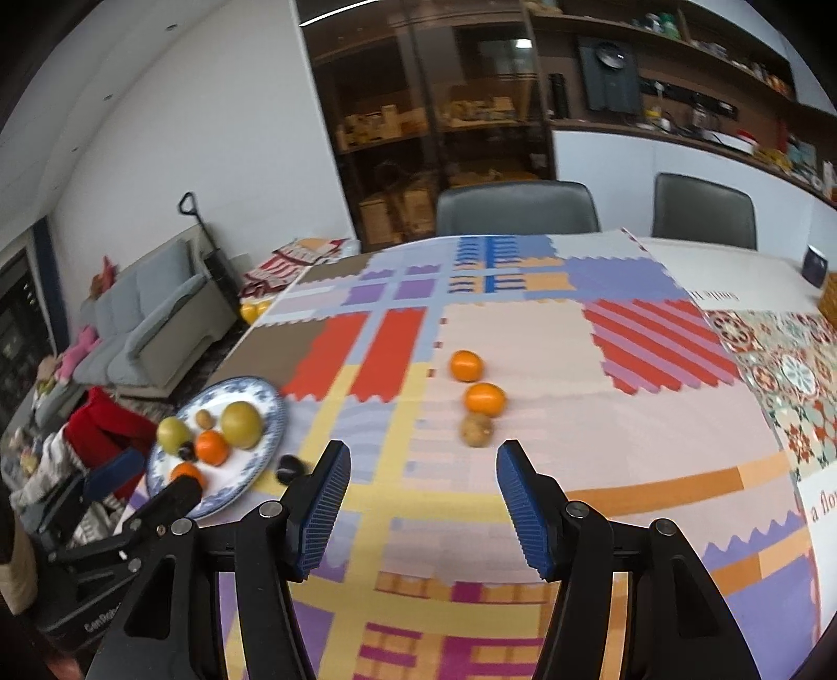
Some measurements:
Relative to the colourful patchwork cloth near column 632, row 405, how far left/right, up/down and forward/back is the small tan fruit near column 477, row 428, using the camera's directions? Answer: left: 15.4 cm / down: 1.3 cm / back: 0.4 cm
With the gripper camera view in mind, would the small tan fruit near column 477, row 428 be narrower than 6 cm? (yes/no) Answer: yes
